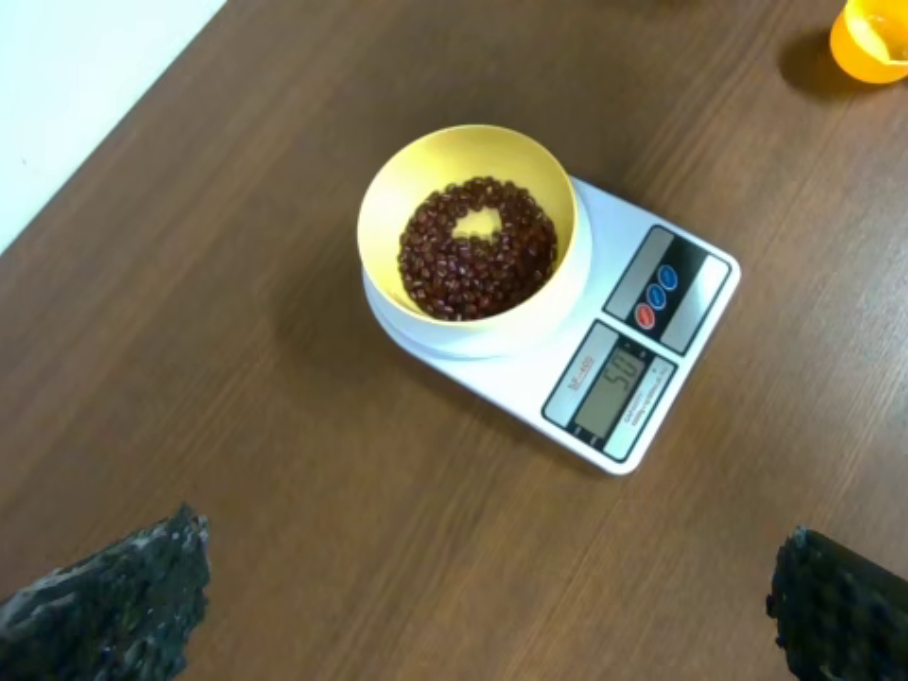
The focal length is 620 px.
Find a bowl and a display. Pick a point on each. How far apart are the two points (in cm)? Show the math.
Bowl: pixel (464, 152), depth ≈ 36.1 cm
Display: pixel (598, 415), depth ≈ 35.4 cm
Gap across the image ≈ 17.2 cm
Depth gap = 36.1 − 35.4 = 0.7 cm
Distance = √(gap across the image² + depth gap²) = √(17.2² + 0.7²) = 17.2 cm
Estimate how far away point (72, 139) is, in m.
0.472
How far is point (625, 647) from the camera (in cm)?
33.1
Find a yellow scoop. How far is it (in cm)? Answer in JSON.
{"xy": [888, 31], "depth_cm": 42.0}
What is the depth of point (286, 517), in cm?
37.6
